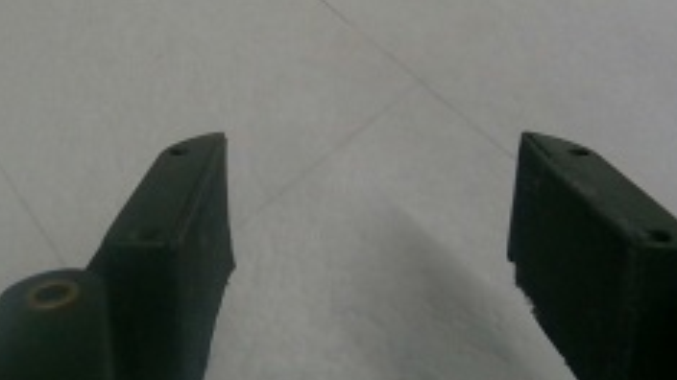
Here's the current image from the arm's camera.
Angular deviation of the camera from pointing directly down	25°
